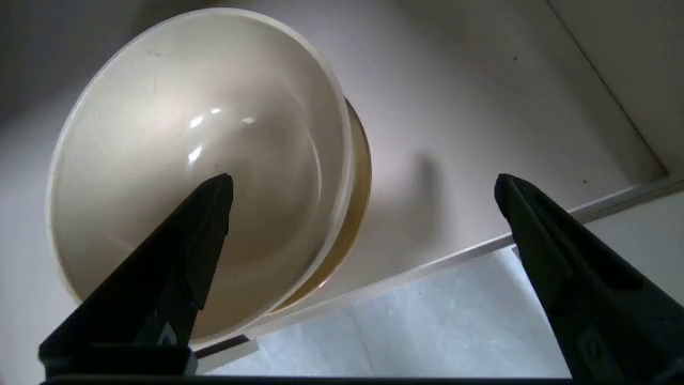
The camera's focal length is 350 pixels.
| the point at (512, 73) distance to camera (meters) | 0.22 |
| depth reading for the point at (100, 224) (meters) | 0.17 |
| est. distance the point at (100, 224) to the point at (146, 166) (meters) | 0.04 |
| further back: the point at (409, 349) or the point at (146, 166) | point at (409, 349) |
| range offset the point at (423, 286) behind the point at (433, 135) (meters) | 0.36 |
| the point at (516, 150) camera depth (meters) | 0.21 |
| the point at (423, 286) ↔ the point at (516, 150) distance (meters) | 0.42 |
